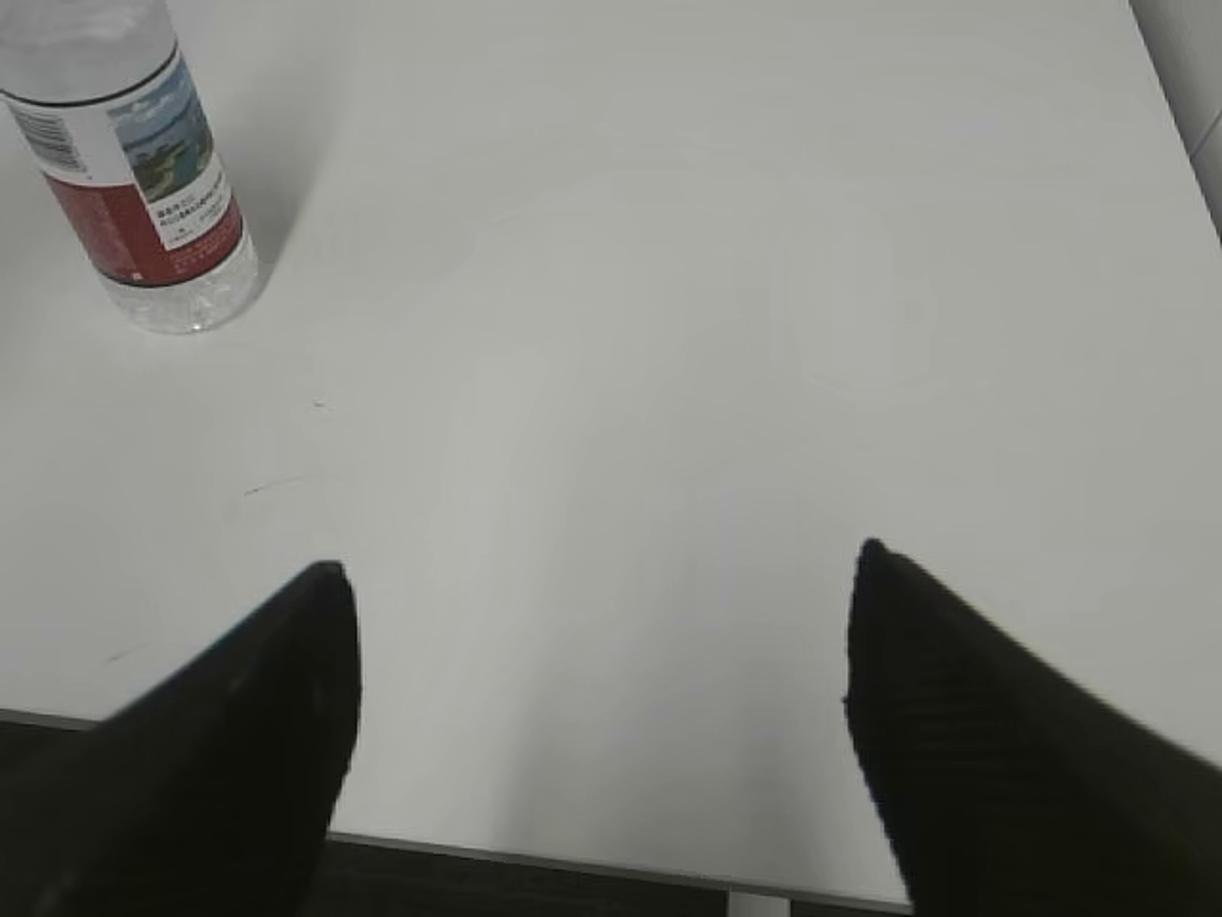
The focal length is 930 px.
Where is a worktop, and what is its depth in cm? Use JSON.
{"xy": [724, 285], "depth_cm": 45.9}
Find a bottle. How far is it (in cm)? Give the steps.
Pixel: (144, 180)
Endpoints: (47, 185), (209, 126)
Size in the image = sqrt((209 - 47)^2 + (185 - 126)^2) = 172 px
Real size: about 6.3 cm
Distance from the camera = focal length * real size / size in the image = 930 * 6.3 / 172 = 34.1 cm
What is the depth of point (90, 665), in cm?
33.4
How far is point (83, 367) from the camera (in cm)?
40.9
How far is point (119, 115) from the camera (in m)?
0.329
